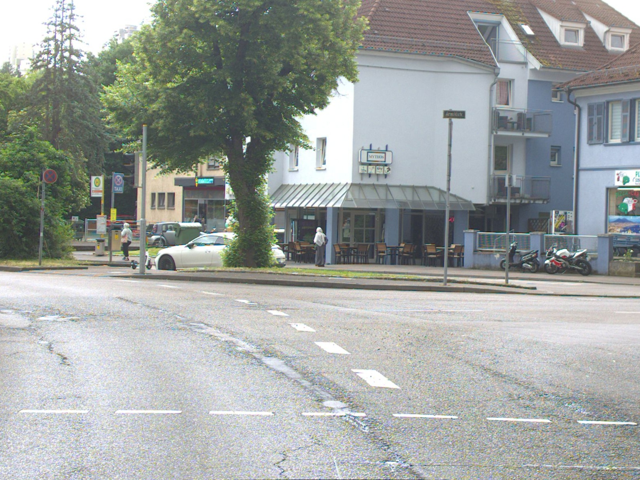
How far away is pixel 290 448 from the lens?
9067 millimetres

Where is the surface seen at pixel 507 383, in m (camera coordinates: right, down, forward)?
(1.80, 1.37, 13.15)

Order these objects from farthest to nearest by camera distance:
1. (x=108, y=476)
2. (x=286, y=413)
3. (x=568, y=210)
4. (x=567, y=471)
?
(x=568, y=210) → (x=286, y=413) → (x=567, y=471) → (x=108, y=476)

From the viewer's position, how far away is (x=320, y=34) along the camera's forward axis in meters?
34.0

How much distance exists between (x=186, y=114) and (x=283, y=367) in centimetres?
2407

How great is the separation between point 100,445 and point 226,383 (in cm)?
353

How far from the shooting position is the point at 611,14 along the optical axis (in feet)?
211

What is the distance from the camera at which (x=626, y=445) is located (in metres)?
9.61

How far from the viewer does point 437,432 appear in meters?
9.86

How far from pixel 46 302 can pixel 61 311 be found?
2210mm

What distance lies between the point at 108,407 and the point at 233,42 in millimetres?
29684

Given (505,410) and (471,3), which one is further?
(471,3)

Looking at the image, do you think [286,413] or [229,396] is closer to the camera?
[286,413]

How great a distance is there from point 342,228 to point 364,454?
49381mm

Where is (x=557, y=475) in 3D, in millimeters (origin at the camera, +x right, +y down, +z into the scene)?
(1446, 1419, 8324)

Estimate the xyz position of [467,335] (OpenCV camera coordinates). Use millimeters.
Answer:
(2016, 1299, 18801)

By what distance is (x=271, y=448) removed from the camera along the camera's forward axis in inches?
355

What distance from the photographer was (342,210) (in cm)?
5819

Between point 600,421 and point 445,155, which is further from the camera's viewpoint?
point 445,155

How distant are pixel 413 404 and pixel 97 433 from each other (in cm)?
292

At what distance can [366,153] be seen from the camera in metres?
56.5

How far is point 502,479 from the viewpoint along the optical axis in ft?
26.6

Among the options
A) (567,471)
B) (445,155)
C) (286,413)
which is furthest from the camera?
(445,155)
